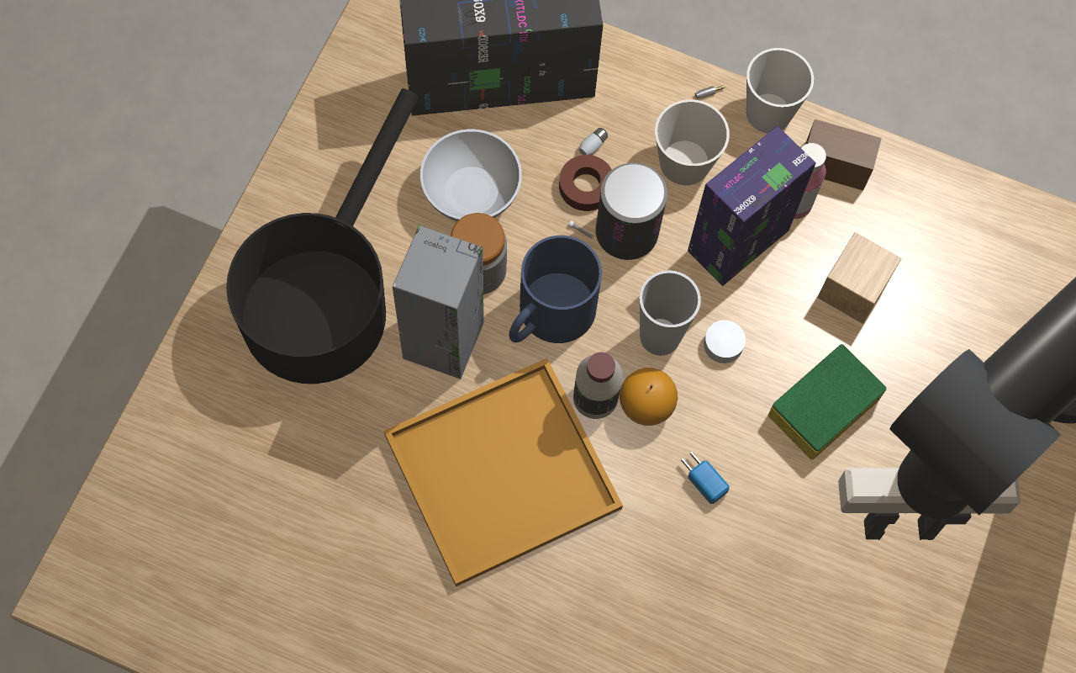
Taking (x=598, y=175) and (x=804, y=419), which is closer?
(x=804, y=419)

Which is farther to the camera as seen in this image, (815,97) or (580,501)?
(815,97)

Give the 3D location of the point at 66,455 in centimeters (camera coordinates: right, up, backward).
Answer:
(-71.9, -18.2, -250.9)

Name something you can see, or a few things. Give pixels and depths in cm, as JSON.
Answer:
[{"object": "block", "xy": [858, 278], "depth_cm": 184.3}]

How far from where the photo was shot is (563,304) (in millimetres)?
1885

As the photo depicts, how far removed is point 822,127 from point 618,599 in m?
0.600

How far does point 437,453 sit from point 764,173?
18.48 inches

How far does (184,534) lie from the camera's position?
70.14 inches

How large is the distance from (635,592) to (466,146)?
557 millimetres

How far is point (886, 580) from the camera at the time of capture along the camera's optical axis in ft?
5.850

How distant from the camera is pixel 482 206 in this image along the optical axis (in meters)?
1.927

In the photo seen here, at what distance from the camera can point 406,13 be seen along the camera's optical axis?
72.14 inches

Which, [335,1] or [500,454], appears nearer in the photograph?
[500,454]

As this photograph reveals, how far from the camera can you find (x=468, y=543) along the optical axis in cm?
178.3

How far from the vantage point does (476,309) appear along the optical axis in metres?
1.784

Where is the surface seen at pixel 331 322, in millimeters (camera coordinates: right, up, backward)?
(-235, 16, -1870)

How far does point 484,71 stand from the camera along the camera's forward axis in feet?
6.223

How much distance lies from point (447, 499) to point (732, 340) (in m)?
0.368
